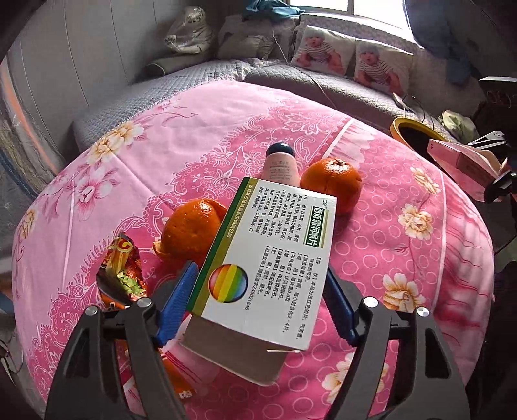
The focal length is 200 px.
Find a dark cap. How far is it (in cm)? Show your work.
Pixel: (280, 148)
Edge pixels: (266, 149), (293, 149)
Apparent size = 293 - 266 = 27 px
True size ≈ 2.9 cm
Distance = focal length * true size / apparent size = 200 * 2.9 / 27 = 21.5 cm
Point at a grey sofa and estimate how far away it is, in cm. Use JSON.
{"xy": [226, 74], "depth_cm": 94.9}
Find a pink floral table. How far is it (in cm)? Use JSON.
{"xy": [404, 258], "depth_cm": 14.8}
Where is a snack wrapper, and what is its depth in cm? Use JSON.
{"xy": [120, 271], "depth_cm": 11.2}
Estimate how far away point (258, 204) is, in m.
0.12
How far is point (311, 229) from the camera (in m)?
0.11
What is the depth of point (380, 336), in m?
0.05
